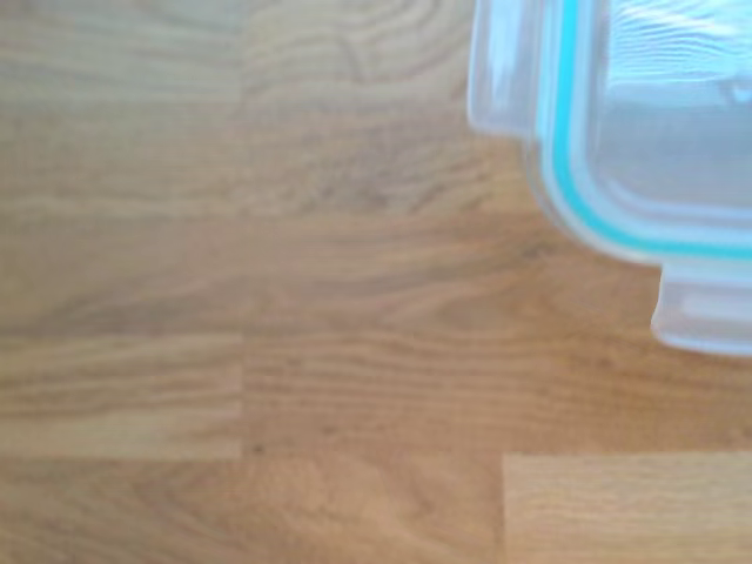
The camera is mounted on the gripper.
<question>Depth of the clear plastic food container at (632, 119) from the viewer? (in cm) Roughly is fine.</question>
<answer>about 29 cm</answer>
